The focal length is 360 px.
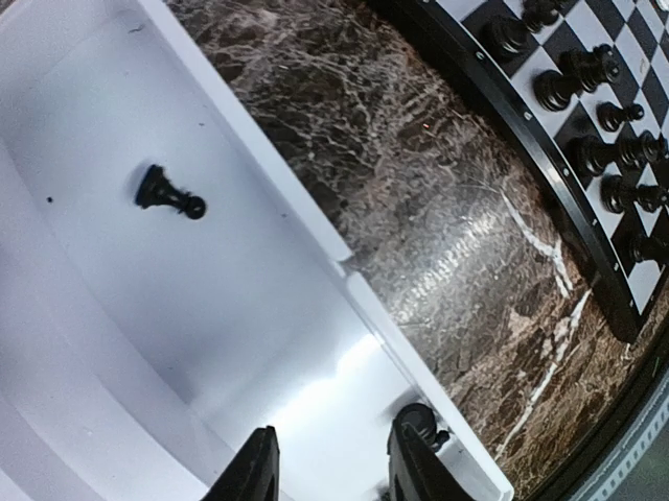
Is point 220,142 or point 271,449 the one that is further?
point 220,142

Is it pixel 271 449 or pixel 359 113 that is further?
pixel 359 113

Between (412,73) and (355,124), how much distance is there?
0.114ft

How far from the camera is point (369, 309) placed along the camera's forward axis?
0.095 metres

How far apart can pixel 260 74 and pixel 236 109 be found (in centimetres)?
5.1

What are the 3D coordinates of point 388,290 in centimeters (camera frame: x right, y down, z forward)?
(2.5, 1.5, 14.0)

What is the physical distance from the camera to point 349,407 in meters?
0.139

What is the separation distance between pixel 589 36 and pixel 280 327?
0.688 feet

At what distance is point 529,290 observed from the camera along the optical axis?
0.153 metres

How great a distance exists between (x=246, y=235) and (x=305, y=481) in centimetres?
11.3

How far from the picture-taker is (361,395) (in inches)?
5.50

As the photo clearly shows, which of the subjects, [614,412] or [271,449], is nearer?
[271,449]

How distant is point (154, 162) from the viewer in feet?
0.382

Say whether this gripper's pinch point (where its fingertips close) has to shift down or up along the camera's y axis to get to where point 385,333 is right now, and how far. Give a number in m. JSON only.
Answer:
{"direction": "up", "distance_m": 0.031}

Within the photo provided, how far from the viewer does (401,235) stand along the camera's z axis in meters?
0.139

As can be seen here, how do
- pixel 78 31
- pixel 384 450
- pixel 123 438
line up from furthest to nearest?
pixel 384 450
pixel 123 438
pixel 78 31

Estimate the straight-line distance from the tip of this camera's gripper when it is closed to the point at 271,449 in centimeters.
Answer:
2.1

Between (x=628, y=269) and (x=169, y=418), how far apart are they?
0.776ft

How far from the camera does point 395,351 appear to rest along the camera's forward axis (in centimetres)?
9.9

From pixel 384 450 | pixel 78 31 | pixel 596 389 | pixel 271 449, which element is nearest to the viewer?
pixel 271 449

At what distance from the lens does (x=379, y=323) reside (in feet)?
0.317

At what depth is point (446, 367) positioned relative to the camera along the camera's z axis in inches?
5.88

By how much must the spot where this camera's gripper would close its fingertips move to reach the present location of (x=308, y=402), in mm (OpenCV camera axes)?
(-9, 7, 44)

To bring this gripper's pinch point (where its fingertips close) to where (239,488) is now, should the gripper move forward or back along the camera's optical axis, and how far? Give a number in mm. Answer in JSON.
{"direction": "back", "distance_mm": 32}

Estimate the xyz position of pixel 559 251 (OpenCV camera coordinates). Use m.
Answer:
(0.118, 0.000, 0.155)

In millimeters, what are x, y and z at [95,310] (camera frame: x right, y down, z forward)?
(-88, 23, 117)

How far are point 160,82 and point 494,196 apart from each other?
14.4 cm
